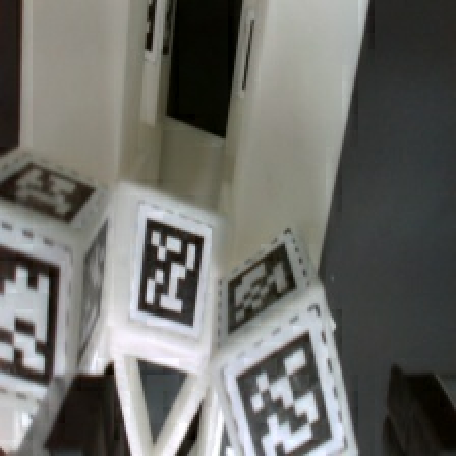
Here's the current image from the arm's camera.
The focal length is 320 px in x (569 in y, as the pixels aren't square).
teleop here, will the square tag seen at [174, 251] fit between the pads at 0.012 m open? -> no
